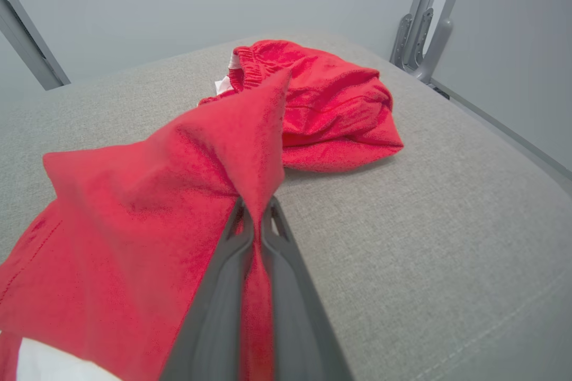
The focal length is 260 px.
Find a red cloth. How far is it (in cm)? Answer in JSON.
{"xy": [88, 291], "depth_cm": 15.1}
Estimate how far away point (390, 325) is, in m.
0.156
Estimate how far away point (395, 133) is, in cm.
21.6
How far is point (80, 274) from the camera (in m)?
0.159
